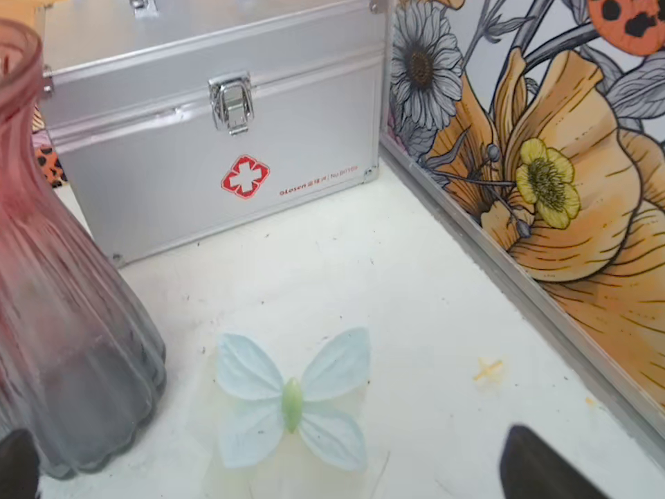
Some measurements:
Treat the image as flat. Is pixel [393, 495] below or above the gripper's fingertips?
Below.

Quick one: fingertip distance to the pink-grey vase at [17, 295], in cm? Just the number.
15.0

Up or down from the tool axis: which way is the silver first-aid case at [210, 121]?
down

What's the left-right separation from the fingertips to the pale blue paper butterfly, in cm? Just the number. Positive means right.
1.3

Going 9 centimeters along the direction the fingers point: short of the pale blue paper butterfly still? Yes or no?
Yes.

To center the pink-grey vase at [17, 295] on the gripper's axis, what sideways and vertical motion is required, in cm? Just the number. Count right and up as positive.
-10.8, -4.2

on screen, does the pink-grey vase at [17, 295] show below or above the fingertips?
Above.

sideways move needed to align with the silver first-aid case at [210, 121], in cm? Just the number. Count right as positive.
-4.5

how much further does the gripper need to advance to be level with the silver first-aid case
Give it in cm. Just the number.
26.5

